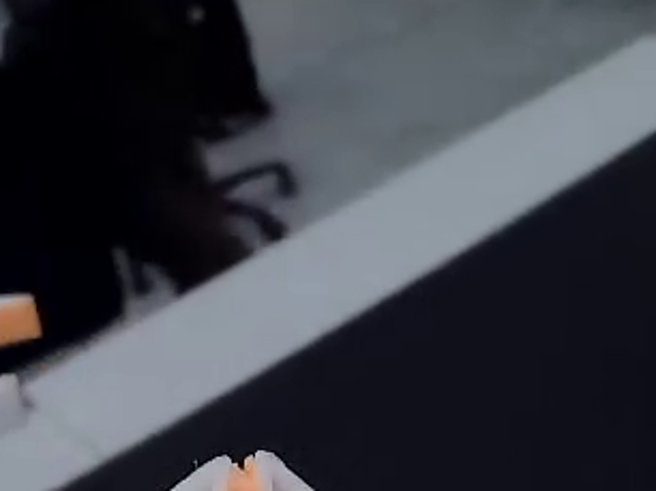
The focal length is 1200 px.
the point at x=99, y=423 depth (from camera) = 32.3 inches.
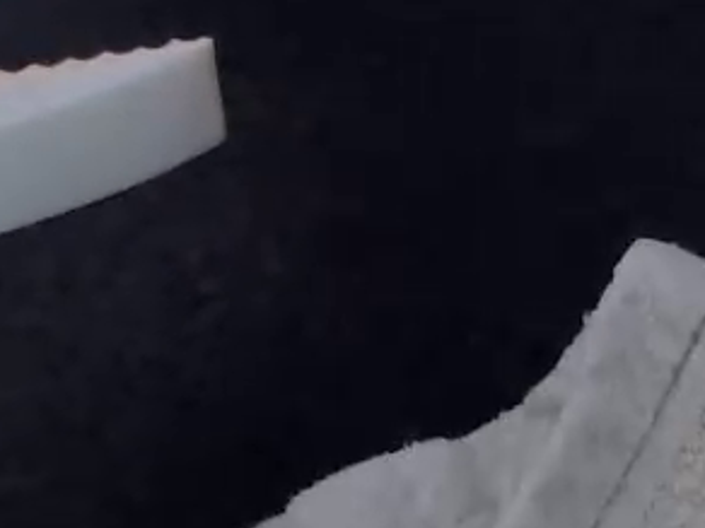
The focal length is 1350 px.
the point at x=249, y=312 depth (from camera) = 12.1 inches.
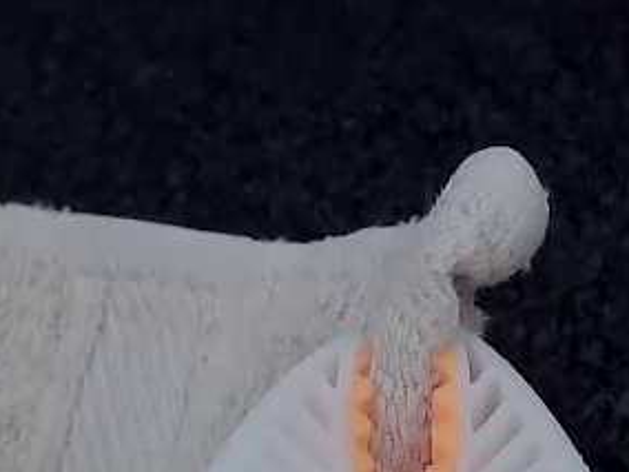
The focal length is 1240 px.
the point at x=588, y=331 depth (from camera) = 5.8 inches.
